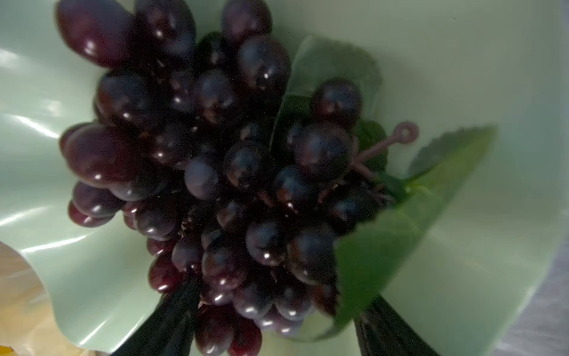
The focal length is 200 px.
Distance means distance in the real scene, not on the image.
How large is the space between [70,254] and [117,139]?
112 millimetres

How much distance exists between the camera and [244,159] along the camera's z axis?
6.9cm

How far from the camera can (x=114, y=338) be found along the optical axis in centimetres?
12.8

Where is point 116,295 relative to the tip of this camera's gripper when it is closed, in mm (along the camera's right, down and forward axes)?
(-110, 26, 39)

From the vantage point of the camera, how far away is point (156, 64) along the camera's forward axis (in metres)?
0.072

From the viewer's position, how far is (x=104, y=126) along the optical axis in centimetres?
6.5

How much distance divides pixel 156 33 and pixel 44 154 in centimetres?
9.3

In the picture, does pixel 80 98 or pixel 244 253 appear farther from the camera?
pixel 80 98

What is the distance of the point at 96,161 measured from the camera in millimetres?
61

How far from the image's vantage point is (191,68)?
74mm

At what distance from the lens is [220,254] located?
0.076 m

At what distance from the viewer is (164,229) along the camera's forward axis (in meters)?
0.096

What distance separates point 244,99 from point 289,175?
0.030 meters

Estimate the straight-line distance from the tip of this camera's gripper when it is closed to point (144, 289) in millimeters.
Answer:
107

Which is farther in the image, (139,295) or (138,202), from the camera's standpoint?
(139,295)

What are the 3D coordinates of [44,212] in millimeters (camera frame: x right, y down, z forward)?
(-136, 21, 116)

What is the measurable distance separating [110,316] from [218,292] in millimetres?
106

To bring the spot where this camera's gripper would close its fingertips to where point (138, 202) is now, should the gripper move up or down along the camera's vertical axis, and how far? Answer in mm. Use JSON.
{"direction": "up", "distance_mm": 38}

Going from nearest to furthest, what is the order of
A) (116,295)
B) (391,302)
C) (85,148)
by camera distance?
(85,148) → (391,302) → (116,295)

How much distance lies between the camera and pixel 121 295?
13.5 cm

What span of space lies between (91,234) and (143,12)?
133mm

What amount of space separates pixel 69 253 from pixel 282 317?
13.6cm

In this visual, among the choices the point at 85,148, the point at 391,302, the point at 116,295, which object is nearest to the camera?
the point at 85,148

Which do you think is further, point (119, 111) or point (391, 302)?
point (391, 302)

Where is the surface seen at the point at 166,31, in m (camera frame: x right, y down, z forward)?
(-0.036, -0.043, 0.064)

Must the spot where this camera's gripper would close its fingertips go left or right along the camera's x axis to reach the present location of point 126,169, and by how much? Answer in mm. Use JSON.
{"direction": "left", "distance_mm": 52}

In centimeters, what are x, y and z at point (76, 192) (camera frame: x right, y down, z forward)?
(-8.1, 0.7, 8.0)
